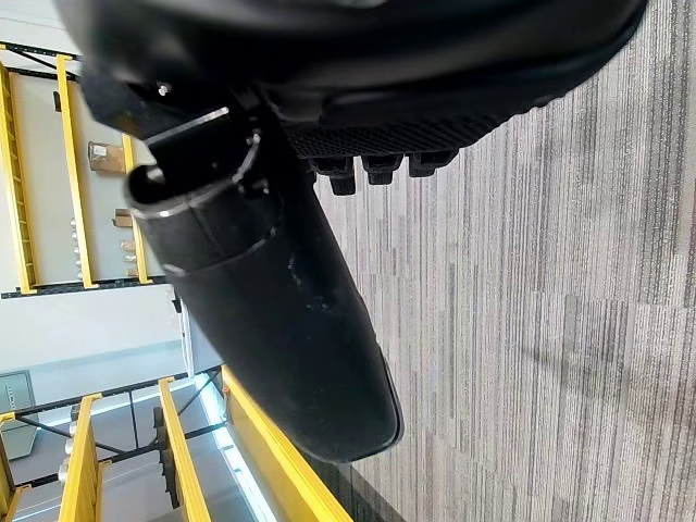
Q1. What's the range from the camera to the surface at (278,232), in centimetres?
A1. 6.6 cm

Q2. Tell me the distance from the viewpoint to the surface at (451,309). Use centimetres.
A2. 89.3 cm

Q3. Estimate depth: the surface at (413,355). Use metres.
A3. 1.033 m

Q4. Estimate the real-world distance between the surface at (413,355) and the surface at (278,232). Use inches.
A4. 40.5 in

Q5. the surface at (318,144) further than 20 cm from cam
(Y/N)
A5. N

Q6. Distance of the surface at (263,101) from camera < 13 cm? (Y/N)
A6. Y

